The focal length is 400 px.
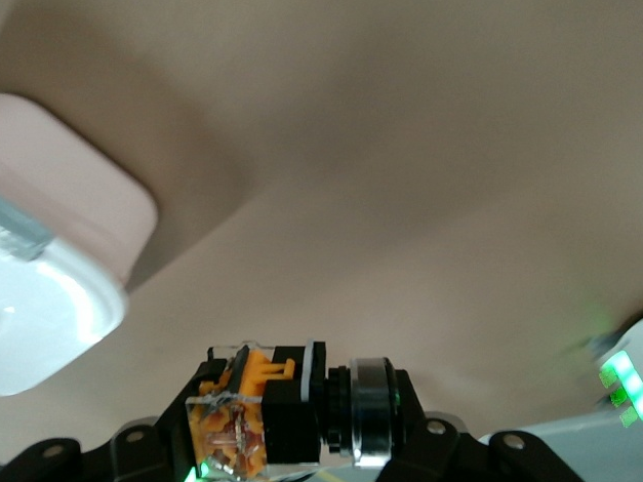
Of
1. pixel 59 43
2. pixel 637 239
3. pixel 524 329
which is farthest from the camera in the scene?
pixel 524 329

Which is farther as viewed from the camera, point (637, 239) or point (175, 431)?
point (637, 239)

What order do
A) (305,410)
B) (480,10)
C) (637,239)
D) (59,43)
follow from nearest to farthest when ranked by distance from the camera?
(305,410) < (480,10) < (59,43) < (637,239)

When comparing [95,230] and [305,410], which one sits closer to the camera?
[305,410]

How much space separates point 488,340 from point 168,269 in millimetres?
443

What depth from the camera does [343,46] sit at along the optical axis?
320mm

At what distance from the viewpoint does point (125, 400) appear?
0.808m

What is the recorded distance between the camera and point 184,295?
1.837 feet

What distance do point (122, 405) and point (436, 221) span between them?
0.769 m

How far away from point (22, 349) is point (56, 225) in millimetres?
168

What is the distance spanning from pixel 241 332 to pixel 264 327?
0.135 ft

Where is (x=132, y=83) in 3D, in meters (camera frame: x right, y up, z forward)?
(-0.174, 0.145, 0.364)

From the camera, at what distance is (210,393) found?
4.94 inches

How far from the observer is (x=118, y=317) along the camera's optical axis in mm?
352

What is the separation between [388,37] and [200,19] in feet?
0.500

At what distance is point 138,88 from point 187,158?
77 millimetres

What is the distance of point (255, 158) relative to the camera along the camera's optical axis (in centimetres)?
39.9

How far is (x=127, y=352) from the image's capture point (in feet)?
2.227

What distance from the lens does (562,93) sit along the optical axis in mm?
320

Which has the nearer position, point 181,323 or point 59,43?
point 59,43

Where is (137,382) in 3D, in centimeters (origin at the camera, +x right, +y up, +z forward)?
(-34.6, -26.6, 74.6)

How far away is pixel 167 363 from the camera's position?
0.686 metres

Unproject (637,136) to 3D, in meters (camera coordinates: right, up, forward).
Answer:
(0.271, 0.089, 0.334)
